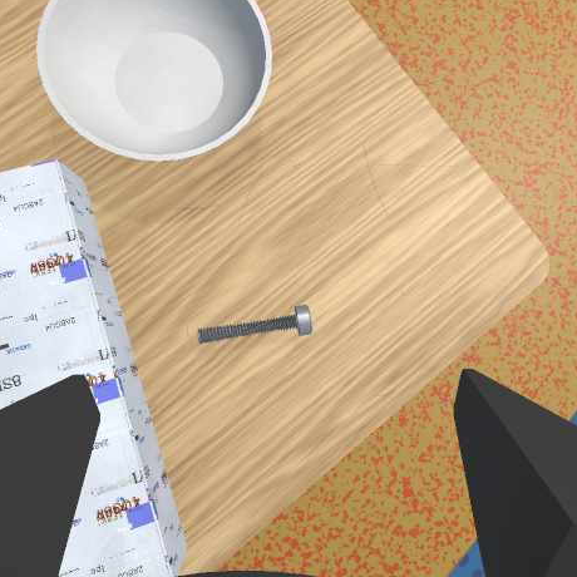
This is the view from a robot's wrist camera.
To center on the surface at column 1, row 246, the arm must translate left.
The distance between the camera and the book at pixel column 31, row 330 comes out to 197 millimetres.
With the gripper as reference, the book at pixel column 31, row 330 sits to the left.
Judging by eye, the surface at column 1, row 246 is 199 millimetres from the camera.
